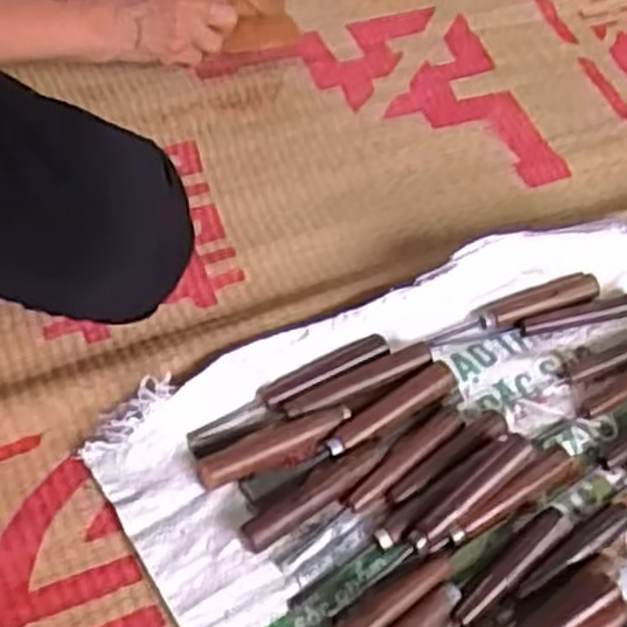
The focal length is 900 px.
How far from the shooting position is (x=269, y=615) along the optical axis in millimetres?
582

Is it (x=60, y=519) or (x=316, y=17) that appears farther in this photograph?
(x=316, y=17)

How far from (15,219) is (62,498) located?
0.687 ft

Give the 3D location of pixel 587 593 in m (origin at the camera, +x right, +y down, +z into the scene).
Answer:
(0.172, 0.175, 0.559)

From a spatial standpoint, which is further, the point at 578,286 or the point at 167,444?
the point at 578,286

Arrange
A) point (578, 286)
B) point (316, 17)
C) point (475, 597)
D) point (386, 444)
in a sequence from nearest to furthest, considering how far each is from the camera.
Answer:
1. point (475, 597)
2. point (386, 444)
3. point (578, 286)
4. point (316, 17)

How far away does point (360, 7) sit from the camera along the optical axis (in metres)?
1.02

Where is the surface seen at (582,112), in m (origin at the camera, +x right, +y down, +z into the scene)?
(0.276, -0.205, 0.908)

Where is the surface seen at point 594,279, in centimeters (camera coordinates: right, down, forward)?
(23.4, -2.8, 73.8)

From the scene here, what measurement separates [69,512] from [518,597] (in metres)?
0.31

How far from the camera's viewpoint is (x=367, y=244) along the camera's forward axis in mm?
781

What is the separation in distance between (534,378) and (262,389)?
21.1 cm

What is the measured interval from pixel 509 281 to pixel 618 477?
177 mm

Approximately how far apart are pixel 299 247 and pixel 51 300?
0.698ft

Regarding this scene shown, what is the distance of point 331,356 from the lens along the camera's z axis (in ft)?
2.27

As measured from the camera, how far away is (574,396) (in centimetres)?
68.5

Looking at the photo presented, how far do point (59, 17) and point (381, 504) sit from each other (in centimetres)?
47.3

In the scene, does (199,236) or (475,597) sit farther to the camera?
(199,236)

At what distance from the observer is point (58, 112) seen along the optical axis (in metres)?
0.71

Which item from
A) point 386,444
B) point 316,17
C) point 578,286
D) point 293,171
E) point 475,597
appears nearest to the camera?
point 475,597

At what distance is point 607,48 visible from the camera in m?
0.98

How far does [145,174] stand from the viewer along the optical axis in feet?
2.25

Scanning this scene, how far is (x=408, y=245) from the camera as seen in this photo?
30.73 inches
